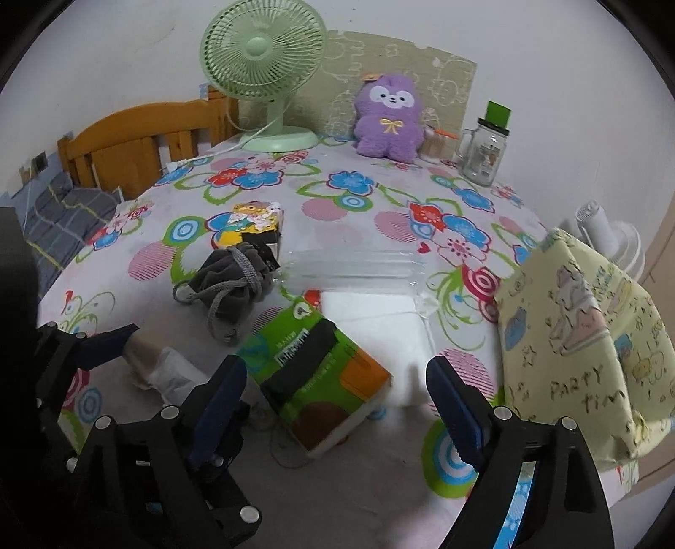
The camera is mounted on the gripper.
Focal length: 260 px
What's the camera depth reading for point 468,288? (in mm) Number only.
232
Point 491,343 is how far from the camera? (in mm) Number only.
188
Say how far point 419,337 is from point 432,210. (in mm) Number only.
241
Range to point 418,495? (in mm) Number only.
109
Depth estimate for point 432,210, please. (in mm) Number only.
335
